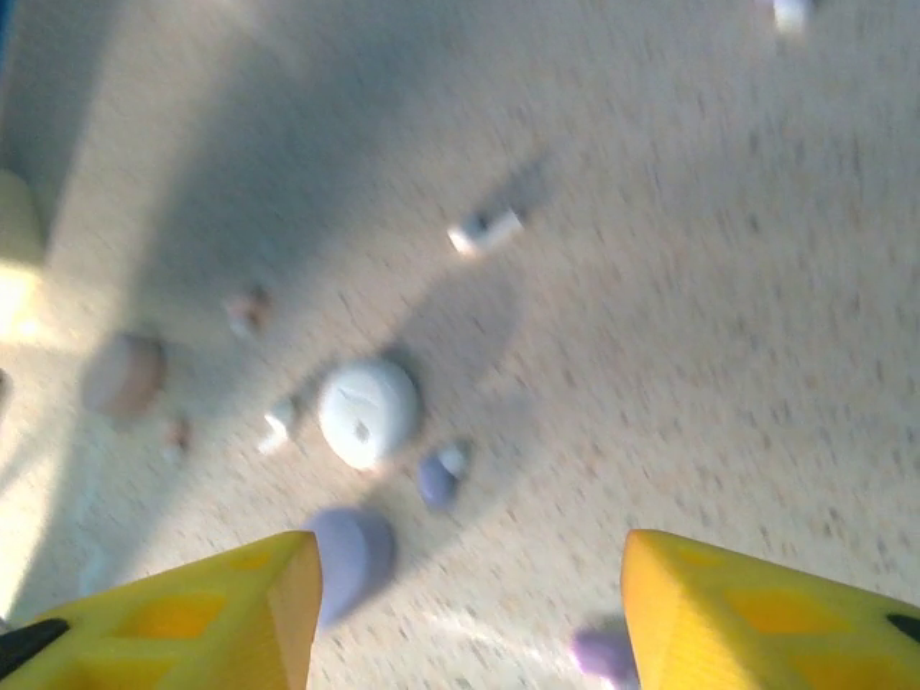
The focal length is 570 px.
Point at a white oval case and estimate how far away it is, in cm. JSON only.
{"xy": [370, 410], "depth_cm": 24.6}
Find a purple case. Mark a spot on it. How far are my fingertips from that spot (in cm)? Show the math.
Where the fingertips would meet: at (470, 559), depth ≈ 9.3 cm
Purple case: at (348, 558), depth ≈ 23.6 cm
Ahead = object depth - fingertip depth = 23.6 - 9.3 = 14.3 cm
Right of the fingertips ≈ -4.9 cm
Down from the fingertips ≈ 5.3 cm
Straight-line distance = √(ahead² + right² + down²) = √(14.3² + (-4.9)² + 5.3²) = 16.0 cm
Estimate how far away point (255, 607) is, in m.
0.067
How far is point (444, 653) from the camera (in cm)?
23.4
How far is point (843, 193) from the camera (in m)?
0.186
